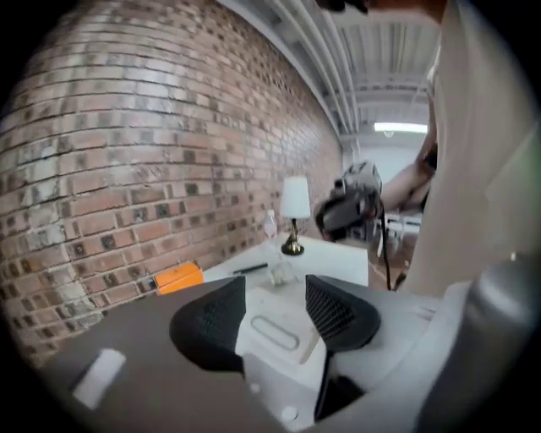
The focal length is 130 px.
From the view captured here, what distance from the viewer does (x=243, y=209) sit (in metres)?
0.634

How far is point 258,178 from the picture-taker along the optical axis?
2.283 ft

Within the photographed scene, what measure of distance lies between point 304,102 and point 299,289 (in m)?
1.643

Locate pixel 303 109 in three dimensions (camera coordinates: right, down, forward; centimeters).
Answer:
(31.4, -107.0, 105.6)

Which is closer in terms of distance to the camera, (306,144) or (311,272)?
(311,272)

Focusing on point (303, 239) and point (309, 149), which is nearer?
point (303, 239)

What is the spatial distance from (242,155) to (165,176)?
0.360 metres

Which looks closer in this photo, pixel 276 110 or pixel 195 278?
pixel 195 278

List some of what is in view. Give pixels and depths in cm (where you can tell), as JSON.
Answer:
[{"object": "orange box", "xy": [177, 276], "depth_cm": 33.5}, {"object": "clear bottle", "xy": [270, 226]}]

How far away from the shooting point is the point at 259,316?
305 millimetres

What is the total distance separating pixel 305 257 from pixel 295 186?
35.4cm

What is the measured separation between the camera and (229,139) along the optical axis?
51.2cm

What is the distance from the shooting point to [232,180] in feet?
1.844

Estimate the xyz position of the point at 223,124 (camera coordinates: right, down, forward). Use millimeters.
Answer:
(-212, -397, 472)

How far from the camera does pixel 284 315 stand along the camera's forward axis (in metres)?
0.307

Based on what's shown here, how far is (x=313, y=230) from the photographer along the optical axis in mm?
1463

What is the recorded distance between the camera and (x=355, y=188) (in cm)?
20.7

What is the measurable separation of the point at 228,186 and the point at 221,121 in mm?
294
